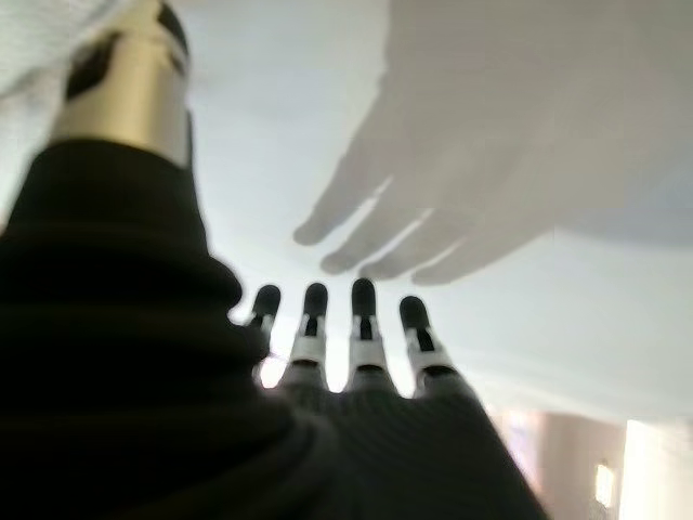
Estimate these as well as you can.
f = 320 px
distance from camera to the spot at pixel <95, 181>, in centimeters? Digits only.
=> 5.5
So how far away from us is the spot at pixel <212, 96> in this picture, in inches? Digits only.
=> 5.6
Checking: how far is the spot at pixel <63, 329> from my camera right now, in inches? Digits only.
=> 1.7
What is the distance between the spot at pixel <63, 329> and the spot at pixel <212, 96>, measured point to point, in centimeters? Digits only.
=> 13.0
